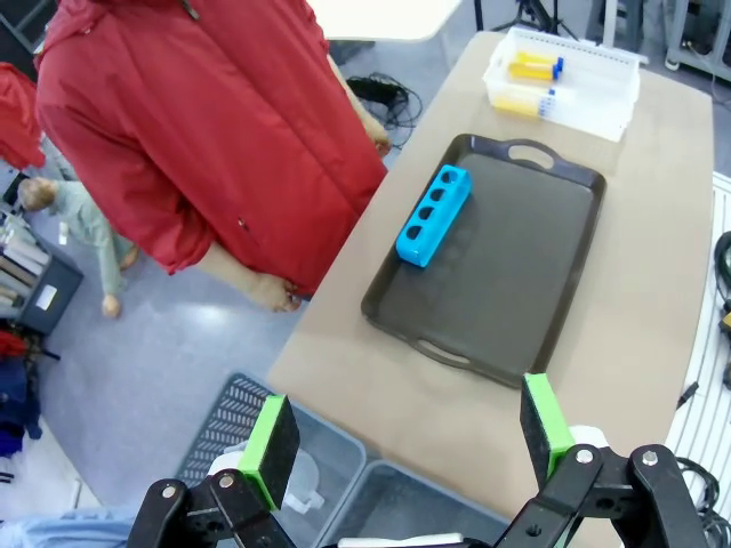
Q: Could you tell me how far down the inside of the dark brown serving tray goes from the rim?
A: Approximately 2.3 cm.
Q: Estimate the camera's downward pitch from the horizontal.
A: Approximately 60 degrees.
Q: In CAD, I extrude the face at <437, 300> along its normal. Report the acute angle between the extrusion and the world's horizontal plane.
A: Approximately 89 degrees.
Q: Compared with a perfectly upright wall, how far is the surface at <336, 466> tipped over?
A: Approximately 89 degrees.
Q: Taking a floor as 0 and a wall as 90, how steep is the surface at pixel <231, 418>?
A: Approximately 88 degrees.
